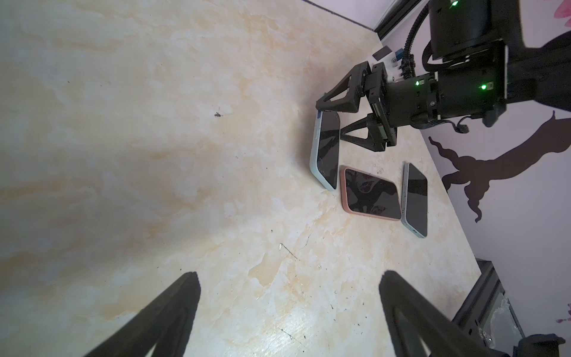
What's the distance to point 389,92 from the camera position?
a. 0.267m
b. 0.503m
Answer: a
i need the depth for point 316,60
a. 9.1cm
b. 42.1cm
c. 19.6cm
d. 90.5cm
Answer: b
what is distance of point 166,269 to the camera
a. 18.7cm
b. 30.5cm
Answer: a
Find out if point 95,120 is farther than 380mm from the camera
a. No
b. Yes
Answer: a
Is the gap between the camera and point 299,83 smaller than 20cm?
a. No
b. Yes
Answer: a
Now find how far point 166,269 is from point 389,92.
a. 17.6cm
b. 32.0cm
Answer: b
